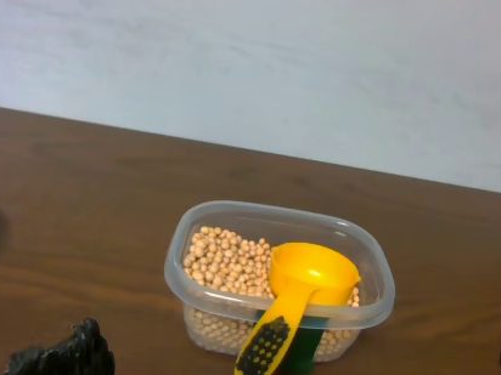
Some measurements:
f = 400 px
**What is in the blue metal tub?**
The tub is clear plastic, not blue metal, and it holds round beige beans.

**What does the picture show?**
A clear plastic container of round beige beans with a yellow scoop resting in it sits on a dark brown wooden surface by a pale wall.

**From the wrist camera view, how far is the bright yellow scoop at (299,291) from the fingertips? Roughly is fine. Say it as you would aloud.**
sixteen centimetres

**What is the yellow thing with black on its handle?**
A scoop

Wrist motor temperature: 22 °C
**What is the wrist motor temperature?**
The wrist motor temperature is 22 °C.

